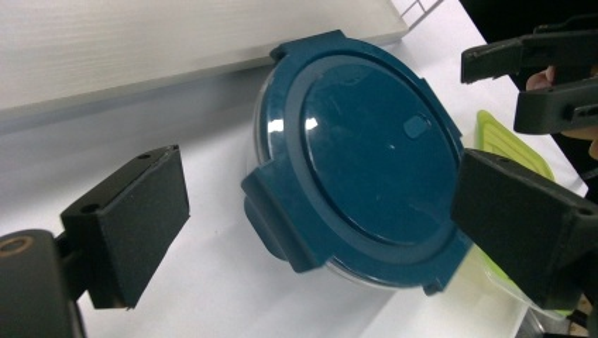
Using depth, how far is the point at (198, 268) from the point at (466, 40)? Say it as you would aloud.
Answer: Forty-seven centimetres
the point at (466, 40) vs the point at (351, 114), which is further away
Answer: The point at (466, 40)
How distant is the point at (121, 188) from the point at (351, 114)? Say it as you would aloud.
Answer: Twelve centimetres
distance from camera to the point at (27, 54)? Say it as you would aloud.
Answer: Fifteen centimetres
